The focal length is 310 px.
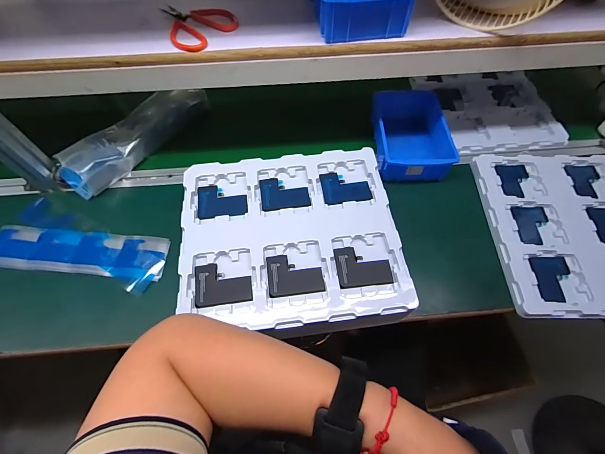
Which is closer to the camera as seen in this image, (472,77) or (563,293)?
(563,293)

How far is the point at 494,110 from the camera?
0.69 meters

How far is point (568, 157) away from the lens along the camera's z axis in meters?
0.61

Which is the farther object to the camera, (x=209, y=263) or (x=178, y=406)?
(x=209, y=263)

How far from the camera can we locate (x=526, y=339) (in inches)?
43.48

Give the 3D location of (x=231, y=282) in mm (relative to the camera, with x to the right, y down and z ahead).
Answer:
(-99, 77, 429)

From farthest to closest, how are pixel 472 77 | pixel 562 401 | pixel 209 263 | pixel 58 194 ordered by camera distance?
pixel 562 401 > pixel 472 77 > pixel 58 194 > pixel 209 263

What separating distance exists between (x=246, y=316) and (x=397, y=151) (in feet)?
1.45

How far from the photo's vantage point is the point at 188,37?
1.493 feet

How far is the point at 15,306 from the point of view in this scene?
506 millimetres

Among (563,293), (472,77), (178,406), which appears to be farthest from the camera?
(472,77)

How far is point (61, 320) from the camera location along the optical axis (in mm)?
492

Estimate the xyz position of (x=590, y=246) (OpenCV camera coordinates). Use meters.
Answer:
(0.487, 0.033, 0.517)

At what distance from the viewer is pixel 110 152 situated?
60.1cm

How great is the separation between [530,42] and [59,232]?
0.83 meters

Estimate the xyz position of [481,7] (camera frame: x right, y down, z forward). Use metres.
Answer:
(0.271, -0.332, 0.474)

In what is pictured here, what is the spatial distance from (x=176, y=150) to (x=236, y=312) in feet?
1.36

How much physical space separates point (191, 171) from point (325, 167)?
0.22 meters

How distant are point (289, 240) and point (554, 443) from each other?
1.08m

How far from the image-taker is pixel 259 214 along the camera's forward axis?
47.5 cm

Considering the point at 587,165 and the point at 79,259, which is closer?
the point at 79,259

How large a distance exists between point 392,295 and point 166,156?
20.77 inches

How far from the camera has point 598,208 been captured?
22.08 inches
